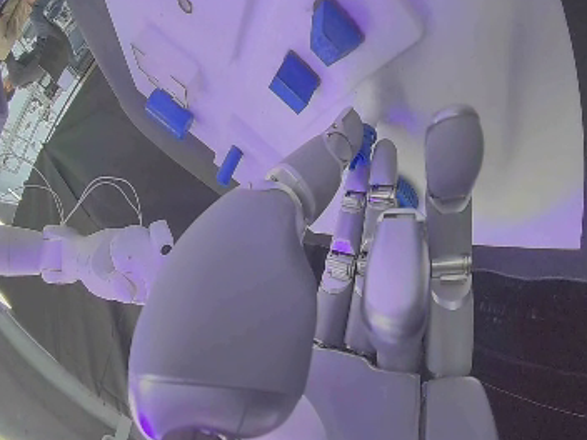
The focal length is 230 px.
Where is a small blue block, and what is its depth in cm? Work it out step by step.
Location: (334, 32)
Endpoints: (314, 15), (349, 53)
Apparent size = √((349 - 314)² + (53 - 15)²) = 52 px
Physical size ≈ 1.9 cm
Distance from the camera = focal length · physical size / apparent size = 230 · 1.9 / 52 = 8.4 cm
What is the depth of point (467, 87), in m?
0.08
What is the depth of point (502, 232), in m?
0.14
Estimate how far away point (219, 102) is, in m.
0.21
